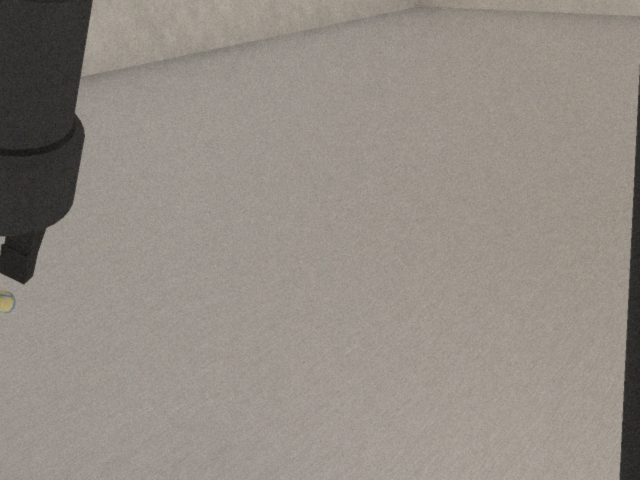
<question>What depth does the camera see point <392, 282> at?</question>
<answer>90.7 centimeters</answer>
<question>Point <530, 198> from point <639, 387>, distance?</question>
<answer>107.7 centimeters</answer>
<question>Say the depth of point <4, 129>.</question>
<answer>32.5 centimeters</answer>
